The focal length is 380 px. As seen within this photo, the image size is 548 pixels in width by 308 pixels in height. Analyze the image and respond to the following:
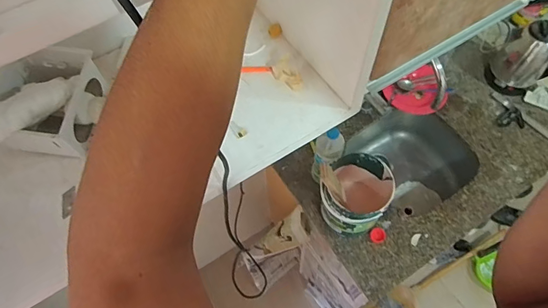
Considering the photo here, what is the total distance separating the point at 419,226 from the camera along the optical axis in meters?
1.158

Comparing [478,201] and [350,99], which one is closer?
[350,99]

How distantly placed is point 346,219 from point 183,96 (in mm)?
824

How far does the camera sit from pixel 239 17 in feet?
0.751

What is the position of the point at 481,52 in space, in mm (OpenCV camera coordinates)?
(738, -360, 1366)

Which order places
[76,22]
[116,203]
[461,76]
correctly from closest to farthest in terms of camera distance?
[116,203], [76,22], [461,76]

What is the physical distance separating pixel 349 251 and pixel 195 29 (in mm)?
1006

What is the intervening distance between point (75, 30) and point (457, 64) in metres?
1.411

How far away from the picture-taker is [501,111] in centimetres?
134.7

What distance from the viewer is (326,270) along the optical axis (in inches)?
56.23

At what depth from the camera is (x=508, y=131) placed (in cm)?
127.8

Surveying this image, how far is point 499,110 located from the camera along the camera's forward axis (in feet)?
4.437

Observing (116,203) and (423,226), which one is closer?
(116,203)

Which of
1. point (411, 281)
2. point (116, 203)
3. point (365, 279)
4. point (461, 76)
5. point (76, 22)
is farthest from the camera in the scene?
point (411, 281)

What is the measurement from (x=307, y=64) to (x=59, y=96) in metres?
0.375

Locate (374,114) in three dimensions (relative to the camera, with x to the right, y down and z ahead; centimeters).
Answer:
(34.4, -13.5, 131.2)

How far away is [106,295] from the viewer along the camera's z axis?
193mm

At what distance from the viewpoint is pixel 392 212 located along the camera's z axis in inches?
45.74

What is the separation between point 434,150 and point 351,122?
0.392 meters

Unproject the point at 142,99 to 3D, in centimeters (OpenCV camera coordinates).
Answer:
(-7.0, -2.9, 20.3)

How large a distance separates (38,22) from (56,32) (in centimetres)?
1.1

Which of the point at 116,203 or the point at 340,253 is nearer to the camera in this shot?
the point at 116,203

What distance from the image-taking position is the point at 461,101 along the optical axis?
4.441ft
